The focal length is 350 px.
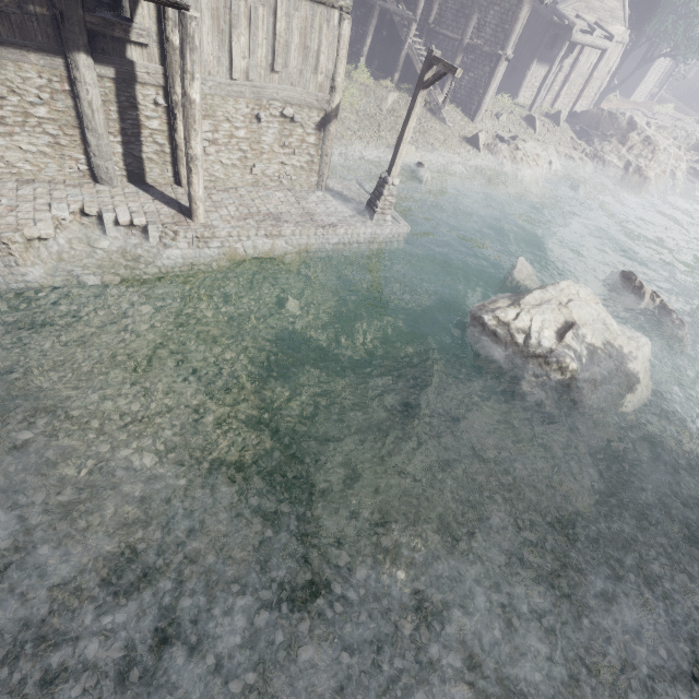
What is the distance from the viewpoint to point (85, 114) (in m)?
8.71

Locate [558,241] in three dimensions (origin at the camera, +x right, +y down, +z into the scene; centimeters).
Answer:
(1079, -555, 1803)

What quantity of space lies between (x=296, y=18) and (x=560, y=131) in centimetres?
2546

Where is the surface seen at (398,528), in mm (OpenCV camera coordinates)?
(956, 3513, 6875)

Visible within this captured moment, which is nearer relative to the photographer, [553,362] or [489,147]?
[553,362]

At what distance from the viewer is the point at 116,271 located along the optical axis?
941 cm

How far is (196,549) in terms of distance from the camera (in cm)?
590

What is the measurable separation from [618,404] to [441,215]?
10.5 m

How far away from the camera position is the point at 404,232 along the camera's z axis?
1363 cm

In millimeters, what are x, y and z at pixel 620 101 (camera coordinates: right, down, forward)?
(29922, -27393, 38531)

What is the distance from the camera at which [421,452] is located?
816 cm

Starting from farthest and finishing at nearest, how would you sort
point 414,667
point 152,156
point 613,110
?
point 613,110 > point 152,156 > point 414,667

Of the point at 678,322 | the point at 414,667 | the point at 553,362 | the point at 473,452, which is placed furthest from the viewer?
the point at 678,322

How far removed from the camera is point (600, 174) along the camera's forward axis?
26.2 meters

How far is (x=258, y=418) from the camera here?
7816 millimetres

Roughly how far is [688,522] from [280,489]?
9791mm

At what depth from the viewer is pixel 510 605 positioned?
632 cm

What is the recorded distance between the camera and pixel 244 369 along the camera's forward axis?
28.1ft

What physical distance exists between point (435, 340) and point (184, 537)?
825 cm

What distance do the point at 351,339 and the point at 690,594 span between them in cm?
922

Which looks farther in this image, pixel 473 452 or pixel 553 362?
pixel 553 362

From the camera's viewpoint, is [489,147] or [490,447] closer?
[490,447]

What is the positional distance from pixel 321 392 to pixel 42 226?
25.0 ft
